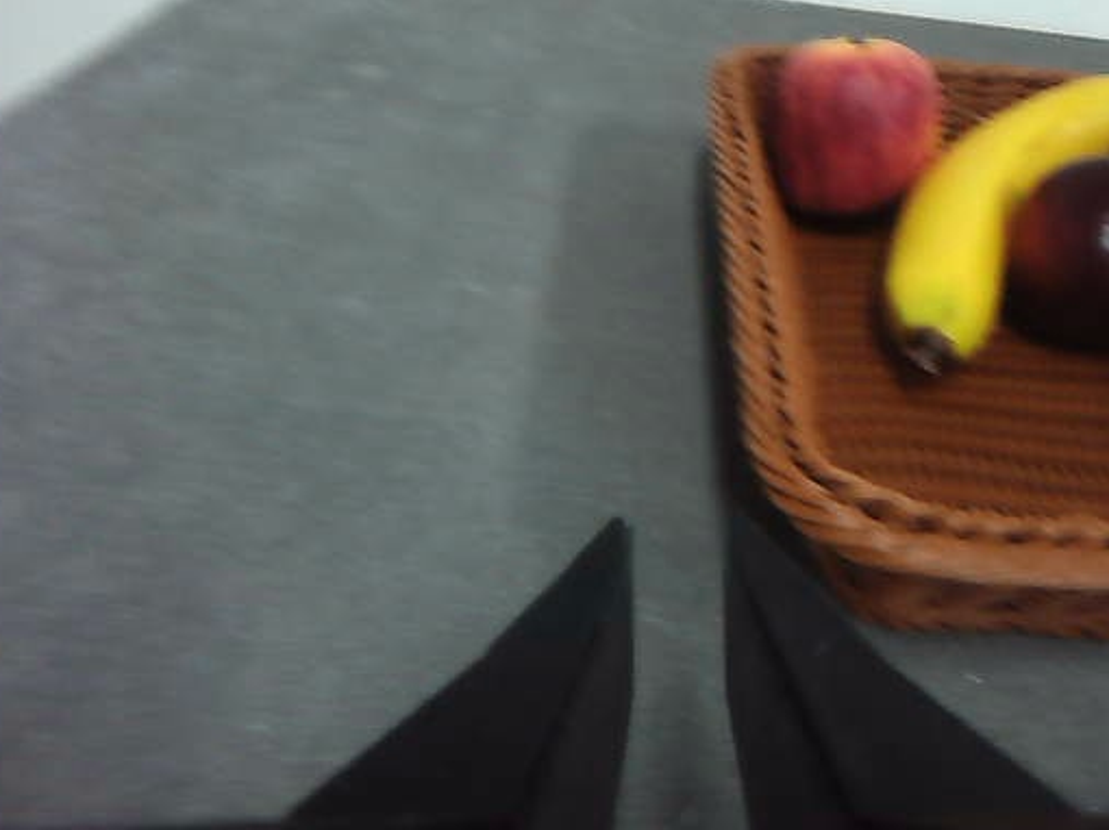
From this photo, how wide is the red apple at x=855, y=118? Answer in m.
About 0.068 m.
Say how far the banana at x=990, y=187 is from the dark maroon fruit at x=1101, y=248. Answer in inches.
About 2.0 in.
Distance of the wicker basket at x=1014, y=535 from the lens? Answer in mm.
About 206 mm.
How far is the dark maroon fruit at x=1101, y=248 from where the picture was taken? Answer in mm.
About 329 mm.
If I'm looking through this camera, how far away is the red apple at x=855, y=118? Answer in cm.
About 37.5 cm.
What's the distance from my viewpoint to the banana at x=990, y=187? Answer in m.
About 0.367 m.
